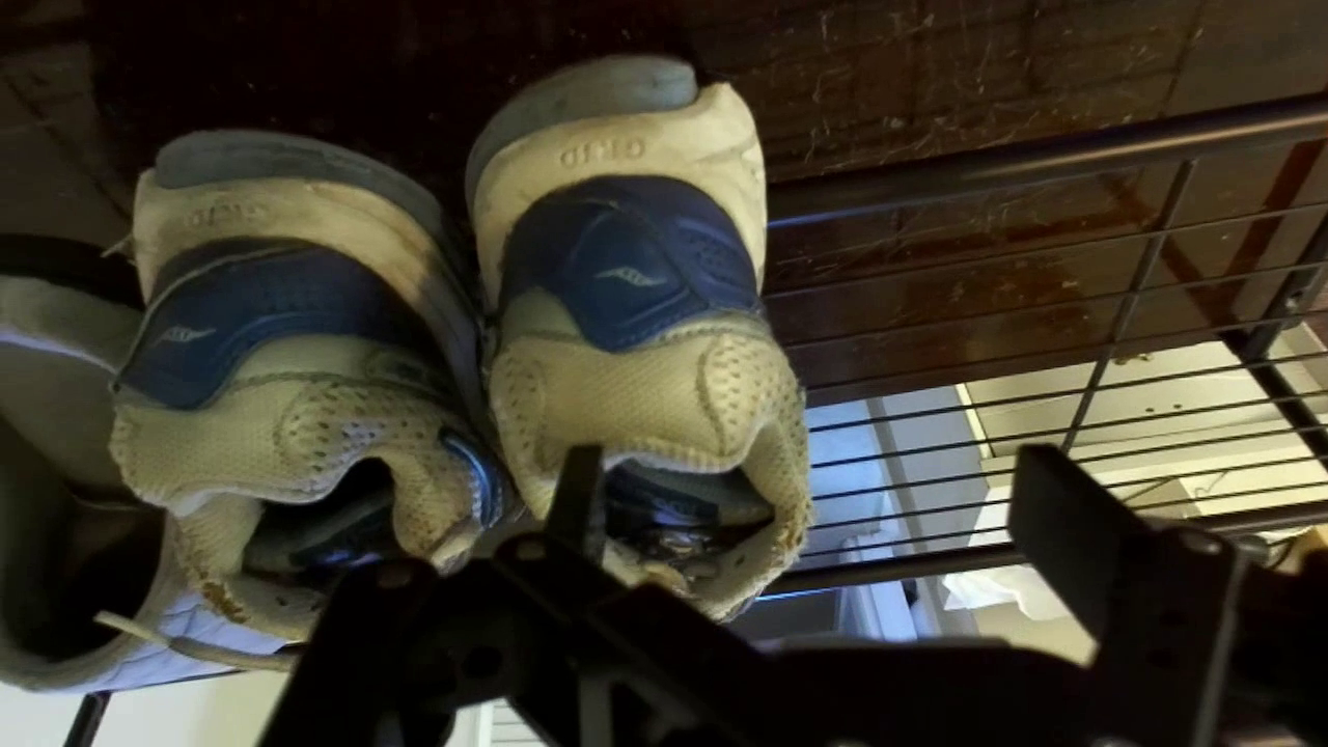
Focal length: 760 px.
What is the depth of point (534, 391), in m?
0.173
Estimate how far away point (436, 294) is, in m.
0.227
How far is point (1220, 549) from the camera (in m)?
0.114
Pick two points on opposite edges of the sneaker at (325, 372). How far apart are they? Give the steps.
Physical size: about 9.9 cm
Edge pixels: (116, 408), (478, 347)
Size in the image = sqrt((478 - 116)^2 + (408 - 347)^2) = 367 px
